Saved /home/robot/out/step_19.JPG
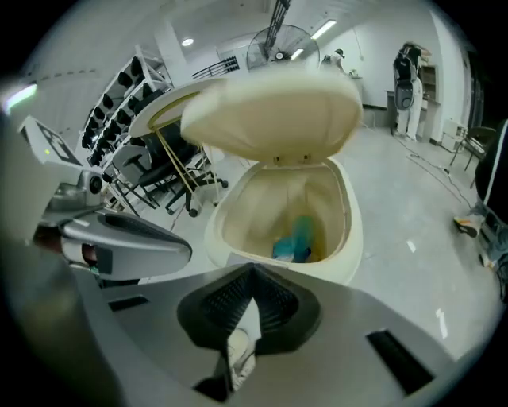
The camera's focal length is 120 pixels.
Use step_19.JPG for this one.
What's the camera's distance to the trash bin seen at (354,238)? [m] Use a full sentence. From the lens, the trash bin seen at (354,238) is about 0.106 metres away.
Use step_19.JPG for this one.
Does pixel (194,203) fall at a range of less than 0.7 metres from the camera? no
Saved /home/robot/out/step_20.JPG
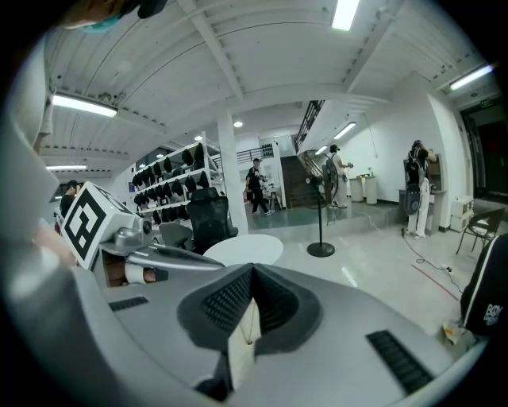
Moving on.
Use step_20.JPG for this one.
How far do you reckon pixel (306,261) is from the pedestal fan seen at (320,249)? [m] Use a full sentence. distance from pixel (306,261) to the pedestal fan seen at (320,249) is roughly 0.306 metres
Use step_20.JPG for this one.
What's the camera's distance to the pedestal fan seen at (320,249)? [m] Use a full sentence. The camera sees the pedestal fan seen at (320,249) at a depth of 1.543 metres.
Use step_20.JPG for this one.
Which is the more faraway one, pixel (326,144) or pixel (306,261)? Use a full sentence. Given pixel (326,144) and pixel (306,261), the farther one from the lens is pixel (326,144).
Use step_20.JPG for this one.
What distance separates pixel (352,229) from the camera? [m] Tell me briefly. The z-distance from the camera to pixel (352,229) is 1.831 metres.
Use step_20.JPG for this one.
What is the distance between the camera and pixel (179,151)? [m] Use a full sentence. Relative to the camera, pixel (179,151) sits at a depth of 1.593 metres.
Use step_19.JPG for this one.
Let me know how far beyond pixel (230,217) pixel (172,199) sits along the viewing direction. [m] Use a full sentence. Along the viewing axis, pixel (172,199) lies beyond pixel (230,217) by 0.805 metres.
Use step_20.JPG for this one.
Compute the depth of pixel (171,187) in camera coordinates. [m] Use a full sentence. Relative to the camera, pixel (171,187) sits at a depth of 1.599 metres.
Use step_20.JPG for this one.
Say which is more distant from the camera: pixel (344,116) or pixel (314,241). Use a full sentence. When pixel (344,116) and pixel (314,241) are compared by camera distance, the farther is pixel (344,116).
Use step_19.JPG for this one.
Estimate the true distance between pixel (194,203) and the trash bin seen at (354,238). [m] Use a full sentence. Measured in 3D, the distance from pixel (194,203) to the trash bin seen at (354,238) is 1.161 metres.
